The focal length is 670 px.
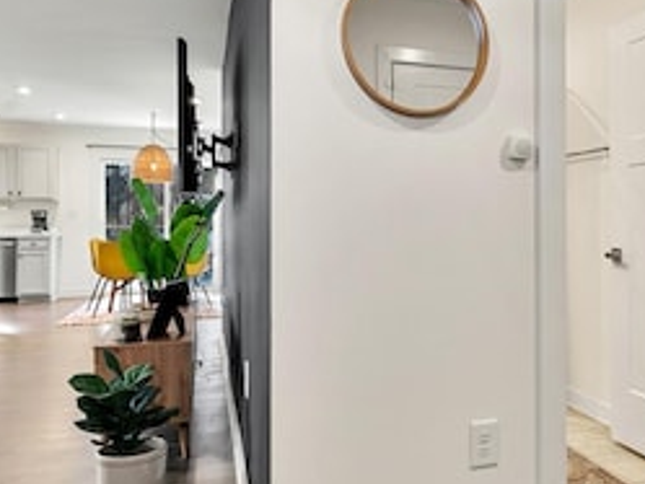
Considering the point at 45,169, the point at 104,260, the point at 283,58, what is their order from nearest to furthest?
1. the point at 283,58
2. the point at 104,260
3. the point at 45,169

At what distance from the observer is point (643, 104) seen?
278cm

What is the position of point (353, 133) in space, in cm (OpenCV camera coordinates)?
(10, -28, 175)

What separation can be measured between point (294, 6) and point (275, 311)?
764 mm

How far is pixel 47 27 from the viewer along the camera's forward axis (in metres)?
5.33

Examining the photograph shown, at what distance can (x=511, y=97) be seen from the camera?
5.92 ft

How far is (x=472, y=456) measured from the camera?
1.81m

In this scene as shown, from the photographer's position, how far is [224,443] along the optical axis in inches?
142

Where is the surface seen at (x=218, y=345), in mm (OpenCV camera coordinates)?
(-827, 920, 6361)

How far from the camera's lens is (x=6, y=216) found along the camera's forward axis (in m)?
10.2

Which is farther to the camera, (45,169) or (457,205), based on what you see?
(45,169)

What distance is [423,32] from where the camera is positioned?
176 centimetres

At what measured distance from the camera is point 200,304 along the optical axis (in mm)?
9125

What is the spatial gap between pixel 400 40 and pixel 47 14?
3.96m

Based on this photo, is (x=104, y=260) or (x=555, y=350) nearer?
(x=555, y=350)

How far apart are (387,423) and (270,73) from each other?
0.95 m

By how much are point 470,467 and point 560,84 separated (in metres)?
1.12

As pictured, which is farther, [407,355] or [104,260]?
[104,260]

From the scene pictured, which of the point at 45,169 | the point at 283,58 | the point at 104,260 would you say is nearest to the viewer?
the point at 283,58

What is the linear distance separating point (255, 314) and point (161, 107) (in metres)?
6.51

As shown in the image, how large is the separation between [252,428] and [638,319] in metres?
1.78

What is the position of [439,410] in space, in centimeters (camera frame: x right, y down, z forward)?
(33, 46, 180)

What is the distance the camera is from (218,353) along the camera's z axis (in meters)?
6.02
